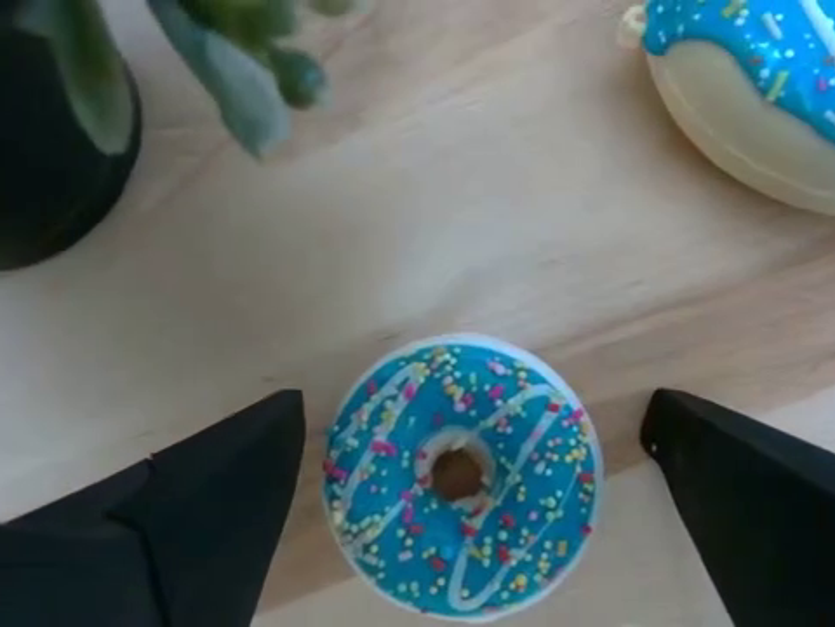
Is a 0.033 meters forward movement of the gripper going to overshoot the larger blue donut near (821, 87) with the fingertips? yep
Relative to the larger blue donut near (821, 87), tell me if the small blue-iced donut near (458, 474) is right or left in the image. left
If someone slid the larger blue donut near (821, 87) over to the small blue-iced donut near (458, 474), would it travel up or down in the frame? down
